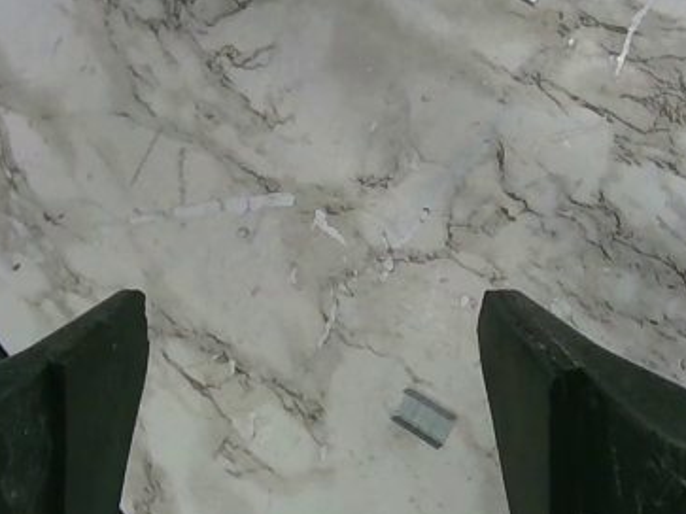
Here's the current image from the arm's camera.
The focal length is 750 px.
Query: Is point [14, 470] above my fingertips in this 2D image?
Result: No.
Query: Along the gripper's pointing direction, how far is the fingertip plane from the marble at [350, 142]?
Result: 131 millimetres.
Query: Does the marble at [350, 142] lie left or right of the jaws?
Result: Right.
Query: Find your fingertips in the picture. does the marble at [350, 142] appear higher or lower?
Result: Higher.
